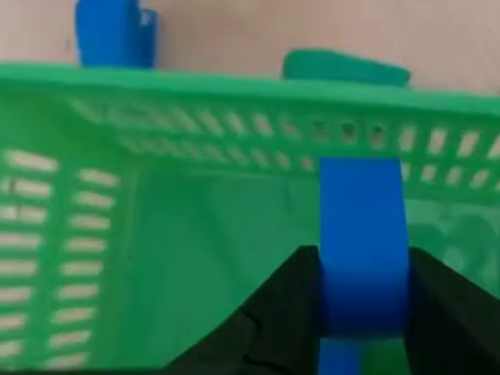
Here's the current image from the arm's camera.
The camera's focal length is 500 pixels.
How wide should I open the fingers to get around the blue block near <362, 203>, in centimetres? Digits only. 1.6
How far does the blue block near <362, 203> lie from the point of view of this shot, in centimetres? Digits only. 9.8
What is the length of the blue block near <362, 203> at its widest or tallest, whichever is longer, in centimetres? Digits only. 3.5
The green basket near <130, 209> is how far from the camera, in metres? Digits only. 0.164
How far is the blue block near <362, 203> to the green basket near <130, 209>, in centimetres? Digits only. 9.7
